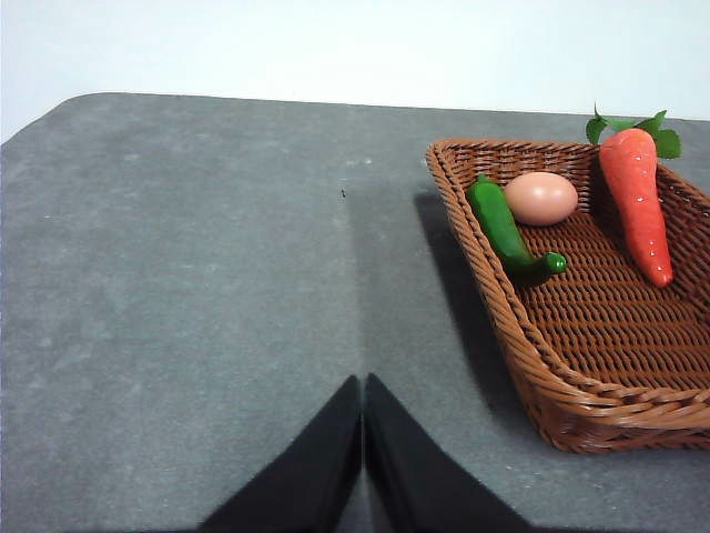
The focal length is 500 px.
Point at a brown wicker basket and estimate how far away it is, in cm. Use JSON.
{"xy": [607, 350], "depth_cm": 30.4}
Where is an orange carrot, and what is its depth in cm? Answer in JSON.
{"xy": [627, 154], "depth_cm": 40.2}
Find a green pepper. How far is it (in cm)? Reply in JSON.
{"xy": [524, 267], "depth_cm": 32.1}
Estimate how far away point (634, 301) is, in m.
0.345
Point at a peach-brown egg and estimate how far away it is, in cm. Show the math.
Location: (540, 199)
Edges: (506, 198), (577, 198)
Size in the image = 577 − 506 = 71 px
Physical size ≈ 5.6 cm
Depth = focal length × physical size ÷ size in the image = 500 × 5.6 ÷ 71 = 39.4 cm
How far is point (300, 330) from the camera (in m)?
0.321
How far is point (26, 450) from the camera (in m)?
0.240
